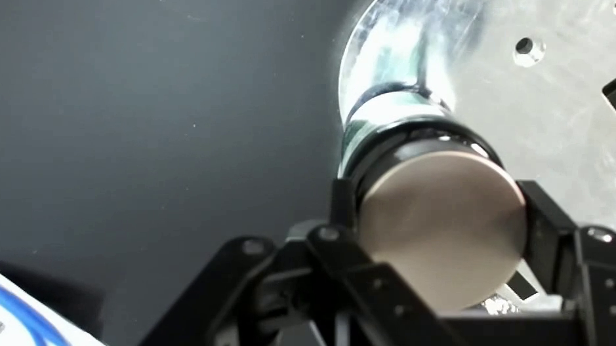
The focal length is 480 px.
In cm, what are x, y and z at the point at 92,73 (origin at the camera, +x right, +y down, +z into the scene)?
(-12.6, -6.0, 29.5)

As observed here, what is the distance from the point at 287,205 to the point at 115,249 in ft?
0.45

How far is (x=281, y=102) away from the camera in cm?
28.7

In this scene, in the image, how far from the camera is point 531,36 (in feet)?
0.76

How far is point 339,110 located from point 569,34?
5.04 inches

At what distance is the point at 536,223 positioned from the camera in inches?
5.50

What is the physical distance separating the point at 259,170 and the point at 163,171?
6.4 cm

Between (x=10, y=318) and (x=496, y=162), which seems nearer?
(x=496, y=162)

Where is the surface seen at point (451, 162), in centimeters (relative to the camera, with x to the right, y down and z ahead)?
(4.6, -0.3, 15.0)

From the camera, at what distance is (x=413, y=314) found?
8.7 cm

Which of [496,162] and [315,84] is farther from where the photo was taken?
[315,84]

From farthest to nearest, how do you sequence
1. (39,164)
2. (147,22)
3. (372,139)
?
(39,164) > (147,22) > (372,139)

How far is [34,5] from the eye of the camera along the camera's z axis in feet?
0.92

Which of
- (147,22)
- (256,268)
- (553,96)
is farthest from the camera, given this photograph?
(147,22)

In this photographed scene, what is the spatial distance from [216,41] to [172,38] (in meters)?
0.03

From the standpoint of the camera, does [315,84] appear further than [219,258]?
Yes

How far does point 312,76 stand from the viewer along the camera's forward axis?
27.6 cm

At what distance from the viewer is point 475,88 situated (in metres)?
0.25

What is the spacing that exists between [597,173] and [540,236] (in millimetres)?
158

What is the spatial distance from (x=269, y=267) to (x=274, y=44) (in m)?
0.18

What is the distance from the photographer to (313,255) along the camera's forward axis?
119 mm

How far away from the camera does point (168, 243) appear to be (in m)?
0.35

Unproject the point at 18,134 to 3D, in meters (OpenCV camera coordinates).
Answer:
(-0.183, -0.025, 0.323)
